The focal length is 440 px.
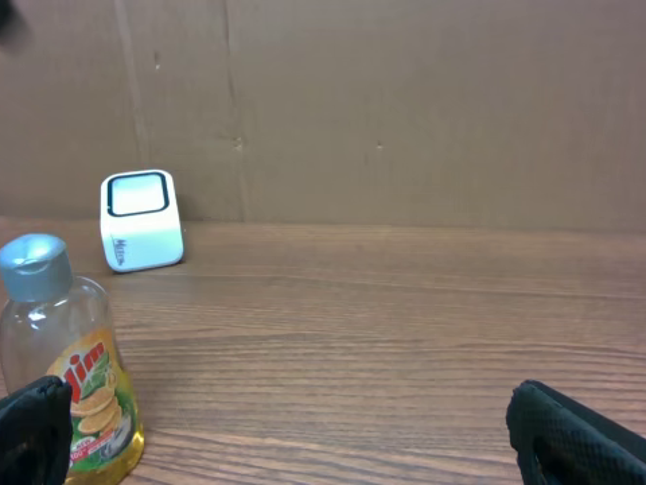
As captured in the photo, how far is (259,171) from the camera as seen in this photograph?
617 mm

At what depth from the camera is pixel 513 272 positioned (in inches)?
20.18

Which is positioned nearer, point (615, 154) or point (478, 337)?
point (478, 337)

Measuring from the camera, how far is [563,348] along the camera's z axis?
393 mm

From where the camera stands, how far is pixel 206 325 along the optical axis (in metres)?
0.42

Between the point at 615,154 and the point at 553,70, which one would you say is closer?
the point at 553,70

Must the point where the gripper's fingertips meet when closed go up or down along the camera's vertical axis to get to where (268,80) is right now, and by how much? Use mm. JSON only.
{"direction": "up", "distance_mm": 245}

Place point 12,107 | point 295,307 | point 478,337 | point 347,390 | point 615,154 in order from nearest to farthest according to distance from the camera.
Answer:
1. point 347,390
2. point 478,337
3. point 295,307
4. point 615,154
5. point 12,107

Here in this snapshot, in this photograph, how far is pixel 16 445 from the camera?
71 millimetres

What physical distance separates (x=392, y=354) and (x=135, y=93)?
48.2 cm

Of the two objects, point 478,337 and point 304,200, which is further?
point 304,200

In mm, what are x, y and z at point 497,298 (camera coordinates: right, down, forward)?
(181, 58, 463)

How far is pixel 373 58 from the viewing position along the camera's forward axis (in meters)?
0.54

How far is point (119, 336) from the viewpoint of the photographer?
404 millimetres

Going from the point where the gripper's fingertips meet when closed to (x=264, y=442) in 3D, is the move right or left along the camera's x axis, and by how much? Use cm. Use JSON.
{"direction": "left", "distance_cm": 3.6}

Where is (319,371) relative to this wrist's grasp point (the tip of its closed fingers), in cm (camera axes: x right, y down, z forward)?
(0.2, 7.3, 27.1)

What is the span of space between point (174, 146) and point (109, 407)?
1.436 feet

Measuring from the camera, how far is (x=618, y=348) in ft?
1.29

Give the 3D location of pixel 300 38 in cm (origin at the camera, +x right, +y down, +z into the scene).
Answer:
(-2.8, -25.3, 53.8)

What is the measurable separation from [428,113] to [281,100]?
19.0 cm

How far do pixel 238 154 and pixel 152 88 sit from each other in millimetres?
144

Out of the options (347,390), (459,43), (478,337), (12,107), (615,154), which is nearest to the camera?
(347,390)

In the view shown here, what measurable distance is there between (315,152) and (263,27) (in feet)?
0.56

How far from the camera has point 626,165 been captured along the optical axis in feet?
1.87

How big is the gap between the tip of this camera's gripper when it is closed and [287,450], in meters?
0.23

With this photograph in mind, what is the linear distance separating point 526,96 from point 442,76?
10.6cm

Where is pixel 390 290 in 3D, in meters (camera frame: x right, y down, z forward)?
(0.073, 0.052, 0.479)
